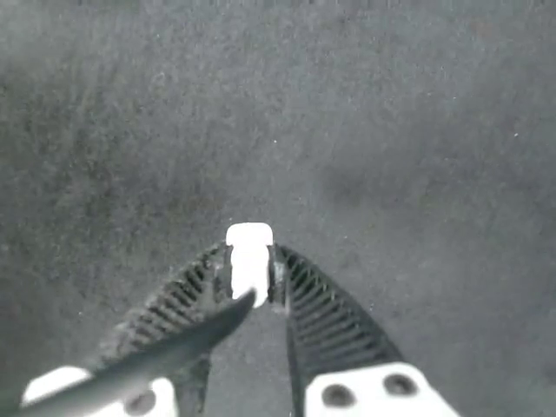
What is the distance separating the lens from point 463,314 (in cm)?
20.5

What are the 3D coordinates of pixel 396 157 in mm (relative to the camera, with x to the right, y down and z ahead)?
(57, -21, 183)

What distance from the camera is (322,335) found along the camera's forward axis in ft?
0.296

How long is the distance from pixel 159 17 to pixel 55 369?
18.1cm

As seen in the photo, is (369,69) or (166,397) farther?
(369,69)

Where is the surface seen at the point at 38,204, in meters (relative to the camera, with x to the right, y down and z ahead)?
(-0.108, 0.001, 0.183)

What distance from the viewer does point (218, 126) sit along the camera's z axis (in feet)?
0.582

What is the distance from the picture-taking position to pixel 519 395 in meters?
0.218

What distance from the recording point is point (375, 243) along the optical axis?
0.193 metres

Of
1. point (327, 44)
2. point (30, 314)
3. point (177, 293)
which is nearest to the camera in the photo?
point (177, 293)

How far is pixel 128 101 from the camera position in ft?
0.569

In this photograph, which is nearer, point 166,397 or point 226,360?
point 166,397

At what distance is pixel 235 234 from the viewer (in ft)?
0.427

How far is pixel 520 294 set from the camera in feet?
0.666

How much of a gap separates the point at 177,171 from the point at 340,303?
10.9 centimetres

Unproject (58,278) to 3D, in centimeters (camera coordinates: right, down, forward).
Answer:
(-10.4, 3.7, 19.3)

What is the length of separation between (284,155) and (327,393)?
121 millimetres

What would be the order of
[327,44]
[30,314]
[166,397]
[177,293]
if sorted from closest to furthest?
[166,397] < [177,293] < [327,44] < [30,314]

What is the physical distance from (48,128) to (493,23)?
19.9 centimetres

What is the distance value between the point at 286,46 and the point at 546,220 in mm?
151

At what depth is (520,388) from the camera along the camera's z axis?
21.7 cm

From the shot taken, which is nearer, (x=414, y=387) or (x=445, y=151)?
(x=414, y=387)

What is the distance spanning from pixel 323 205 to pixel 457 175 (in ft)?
0.210
